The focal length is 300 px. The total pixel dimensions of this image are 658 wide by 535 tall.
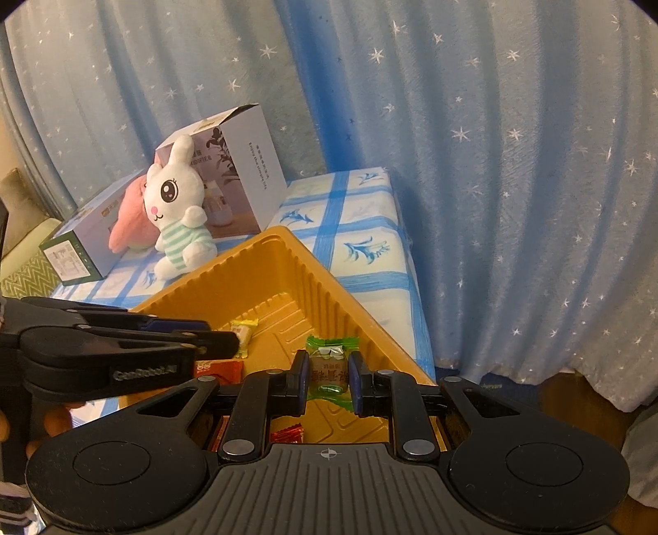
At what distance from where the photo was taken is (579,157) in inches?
15.08

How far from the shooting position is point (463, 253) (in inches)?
24.61

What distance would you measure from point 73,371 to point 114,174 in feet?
3.41

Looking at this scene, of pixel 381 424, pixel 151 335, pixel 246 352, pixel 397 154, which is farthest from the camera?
pixel 397 154

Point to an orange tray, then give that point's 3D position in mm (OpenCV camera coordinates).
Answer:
(329, 296), at (1, 9, 240)

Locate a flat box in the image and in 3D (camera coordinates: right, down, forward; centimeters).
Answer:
(82, 243), at (-47.7, -8.1, 45.7)

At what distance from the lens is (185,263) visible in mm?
368

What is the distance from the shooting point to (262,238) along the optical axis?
1.049 feet

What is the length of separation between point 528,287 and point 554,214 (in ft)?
0.66

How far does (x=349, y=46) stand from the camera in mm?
419

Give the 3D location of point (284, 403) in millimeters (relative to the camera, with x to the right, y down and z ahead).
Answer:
(-13, 36, 89)

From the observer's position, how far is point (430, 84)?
1.307 ft

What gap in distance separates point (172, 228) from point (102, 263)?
0.915ft

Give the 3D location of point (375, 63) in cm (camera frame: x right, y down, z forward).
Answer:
(8.1, -38.0, 42.6)

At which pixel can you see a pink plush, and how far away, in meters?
(128,222), 0.470 meters

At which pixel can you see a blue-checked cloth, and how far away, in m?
(362,231), 0.405 m

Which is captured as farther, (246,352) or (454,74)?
(454,74)

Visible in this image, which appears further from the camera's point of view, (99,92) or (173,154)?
(99,92)

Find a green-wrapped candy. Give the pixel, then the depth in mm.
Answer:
[329, 371], 137 mm

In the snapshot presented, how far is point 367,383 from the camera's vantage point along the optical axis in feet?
0.33

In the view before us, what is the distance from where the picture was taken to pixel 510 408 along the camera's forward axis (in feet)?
0.22

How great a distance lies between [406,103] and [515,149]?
0.20 meters

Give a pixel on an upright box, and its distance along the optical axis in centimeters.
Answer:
(247, 165), 42.2 centimeters
